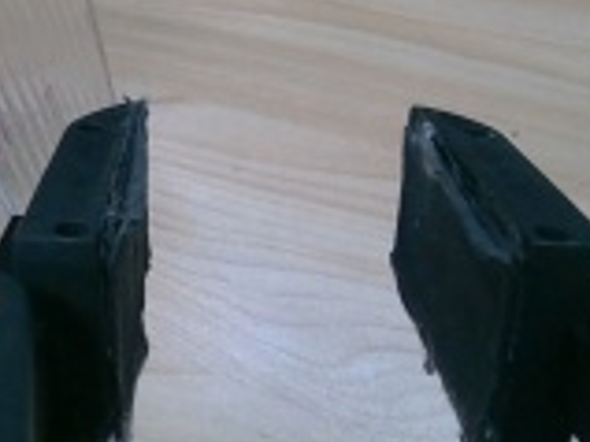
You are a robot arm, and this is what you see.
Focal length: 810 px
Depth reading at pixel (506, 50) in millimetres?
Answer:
306 mm
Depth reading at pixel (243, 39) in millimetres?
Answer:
321 mm
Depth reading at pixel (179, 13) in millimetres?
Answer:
333 mm
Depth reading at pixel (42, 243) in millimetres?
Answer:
72 mm
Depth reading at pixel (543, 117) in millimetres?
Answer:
286 mm
